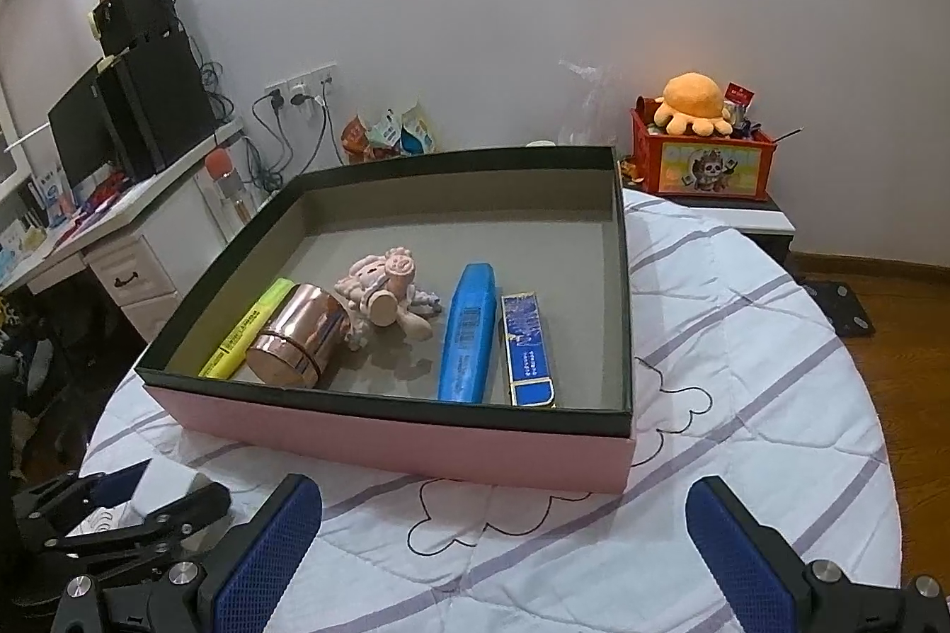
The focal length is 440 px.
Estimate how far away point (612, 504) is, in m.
0.18
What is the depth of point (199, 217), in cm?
92.7
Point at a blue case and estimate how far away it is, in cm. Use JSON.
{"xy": [467, 345], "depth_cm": 22.8}
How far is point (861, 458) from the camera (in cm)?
16.1
